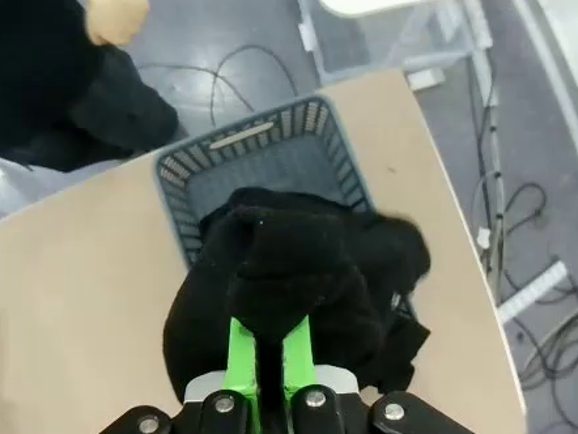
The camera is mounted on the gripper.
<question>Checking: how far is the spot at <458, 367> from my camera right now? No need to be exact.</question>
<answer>63 cm</answer>
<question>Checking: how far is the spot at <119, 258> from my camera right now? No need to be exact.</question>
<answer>64 cm</answer>
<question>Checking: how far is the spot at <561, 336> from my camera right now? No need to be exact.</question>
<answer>150 cm</answer>
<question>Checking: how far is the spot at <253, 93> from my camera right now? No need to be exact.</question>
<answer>158 cm</answer>
